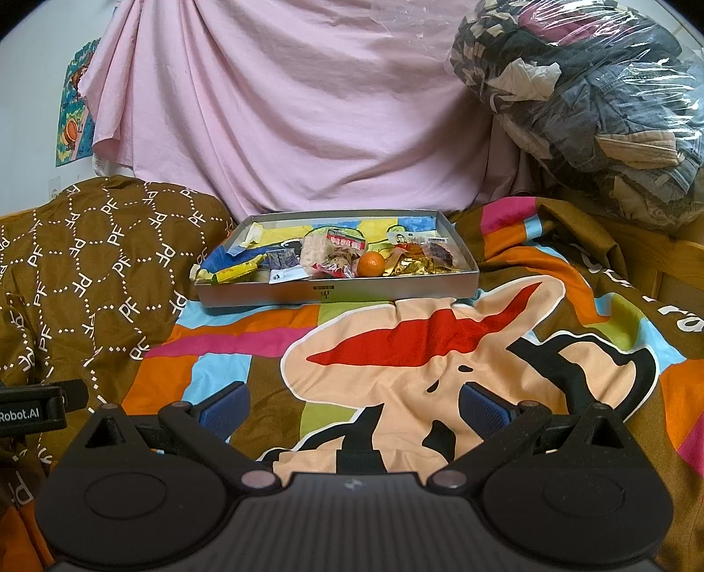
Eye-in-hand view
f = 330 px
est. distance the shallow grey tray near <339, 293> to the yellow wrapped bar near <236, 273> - 0.124 m
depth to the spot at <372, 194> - 0.596 m
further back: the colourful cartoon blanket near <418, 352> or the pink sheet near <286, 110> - the pink sheet
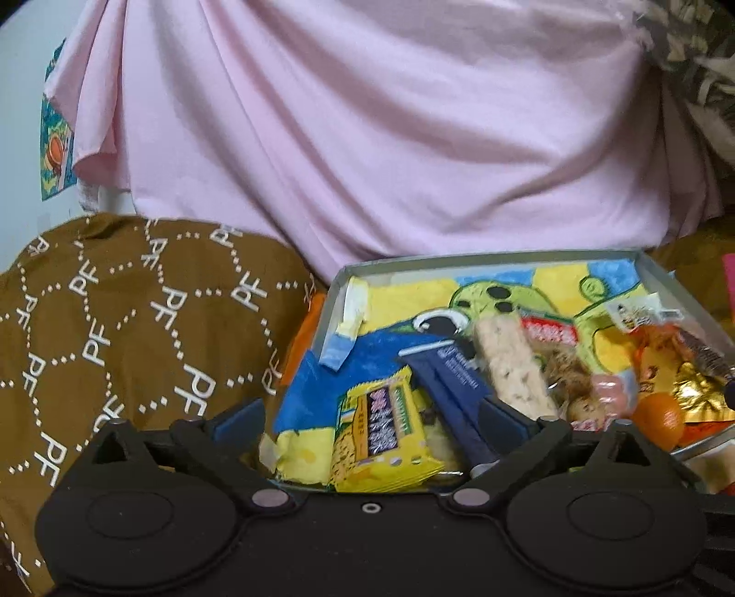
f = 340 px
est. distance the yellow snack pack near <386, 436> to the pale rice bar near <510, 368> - 0.099 m
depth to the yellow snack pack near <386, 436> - 0.174 m
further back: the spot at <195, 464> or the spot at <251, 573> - the spot at <195, 464>
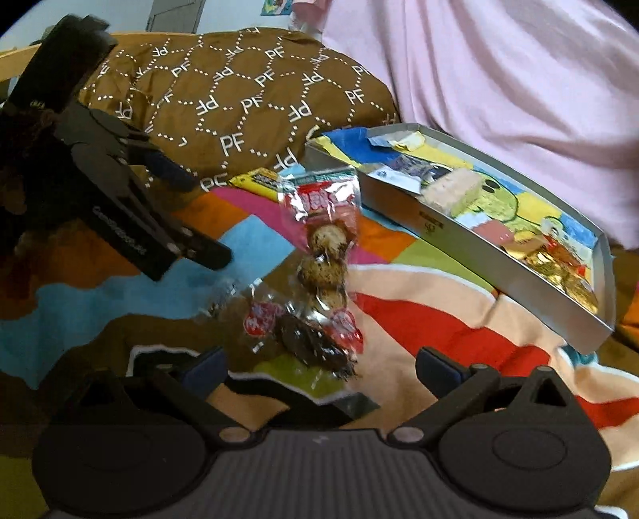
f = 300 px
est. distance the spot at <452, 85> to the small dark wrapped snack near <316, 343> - 0.469 m
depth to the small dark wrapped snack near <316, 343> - 0.196 m
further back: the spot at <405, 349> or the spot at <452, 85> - the spot at <452, 85>
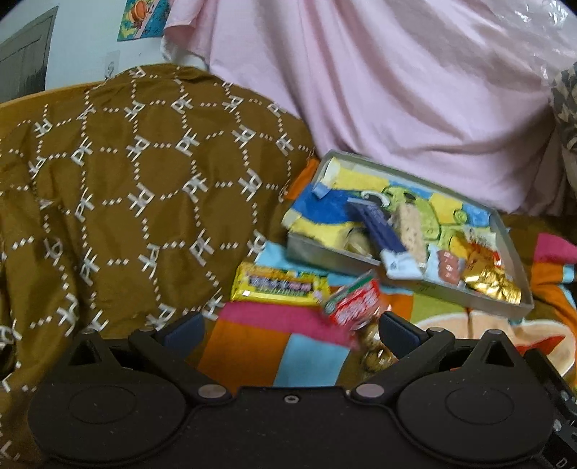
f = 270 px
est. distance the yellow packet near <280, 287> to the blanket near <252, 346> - 0.073 m
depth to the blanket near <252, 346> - 0.249 m
